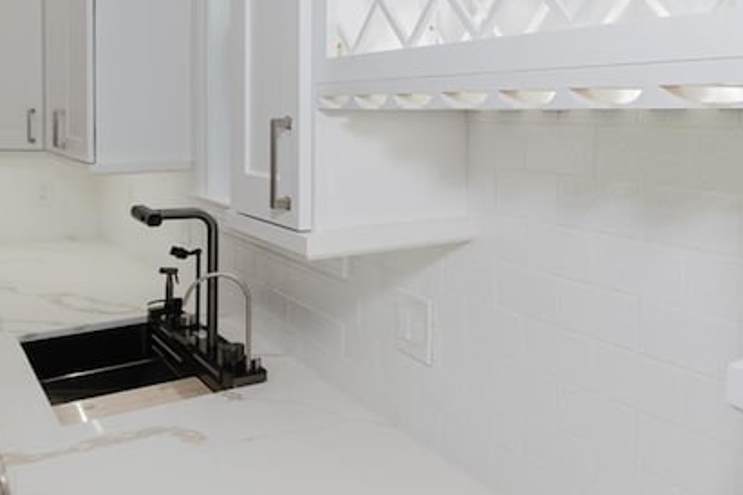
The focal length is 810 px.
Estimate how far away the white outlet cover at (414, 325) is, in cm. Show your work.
Edge pixels: (415, 295), (415, 361)
True size ≈ 12.6 cm
Apparent size = 361 − 295 = 66 px
Depth = focal length × true size ÷ apparent size = 810 × 12.6 ÷ 66 = 154.6 cm
